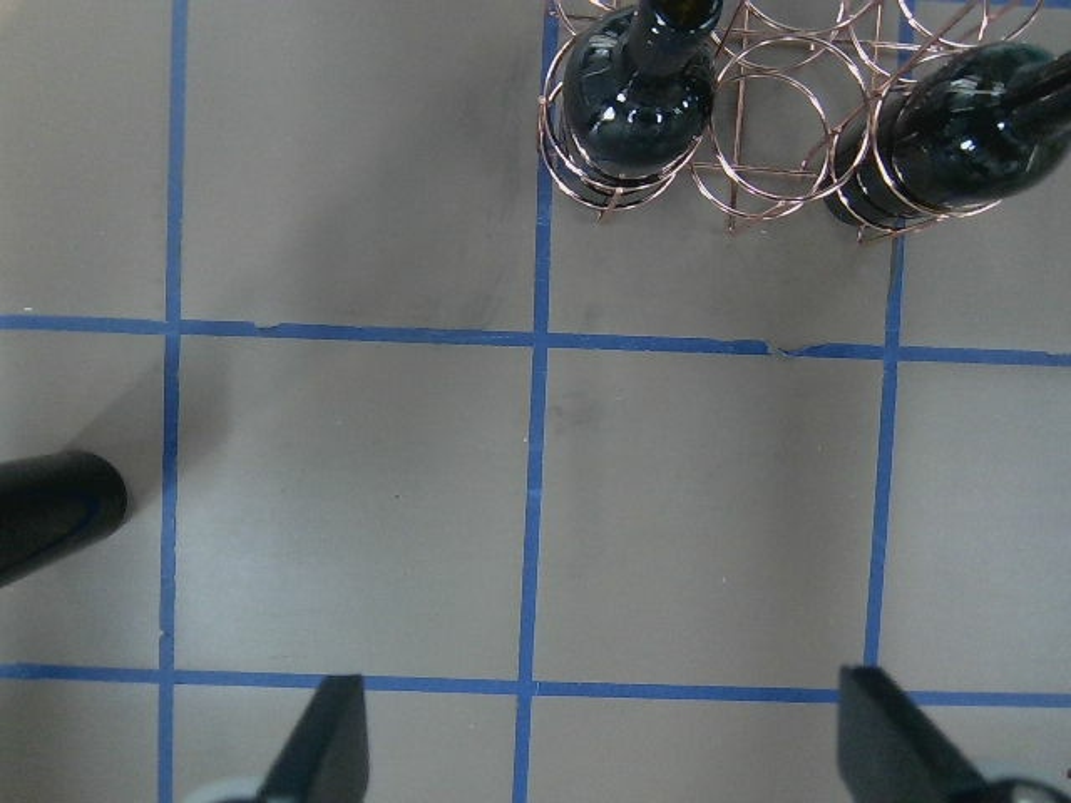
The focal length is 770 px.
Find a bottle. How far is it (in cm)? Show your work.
Location: (979, 129)
Endpoints: (938, 71), (982, 203)
Apparent size = √((982 − 938)² + (203 − 71)²) = 139 px
Physical size ≈ 6.5 cm
Distance = focal length × physical size ÷ apparent size = 770 × 6.5 ÷ 139 = 36.0 cm
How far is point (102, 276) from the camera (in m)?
0.51
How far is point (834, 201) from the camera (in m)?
0.50
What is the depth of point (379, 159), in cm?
51.0
